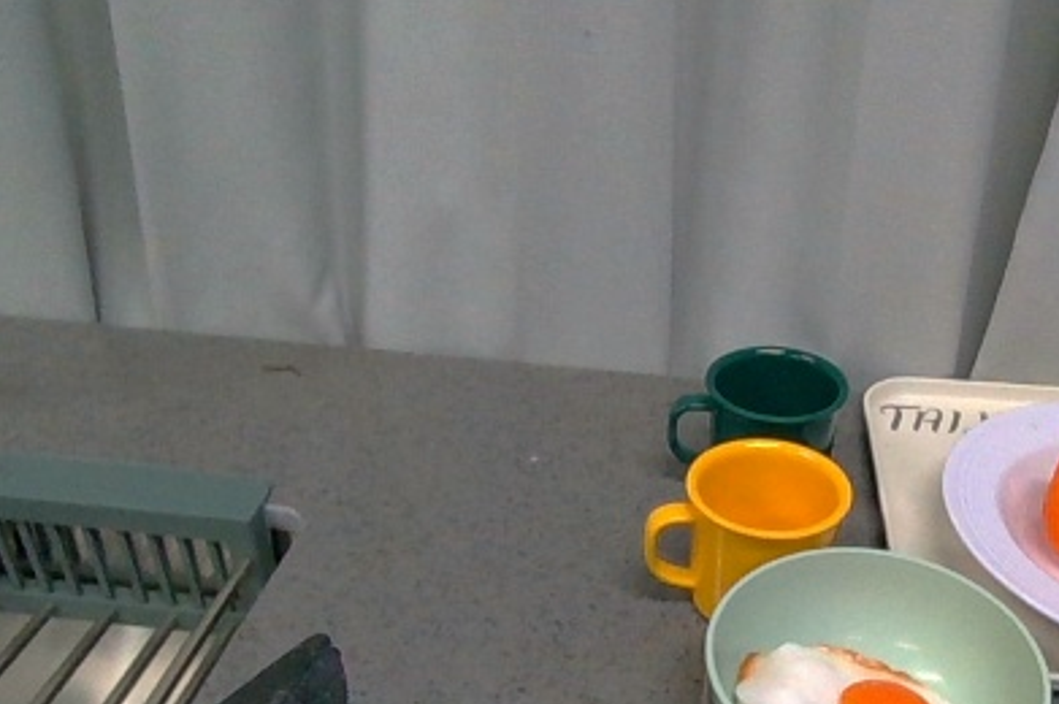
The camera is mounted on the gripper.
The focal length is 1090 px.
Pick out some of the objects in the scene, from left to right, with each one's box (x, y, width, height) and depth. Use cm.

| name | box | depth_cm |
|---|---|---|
| yellow mug | [645, 439, 208, 178] | 52.7 |
| dark green mug | [666, 347, 182, 116] | 60.5 |

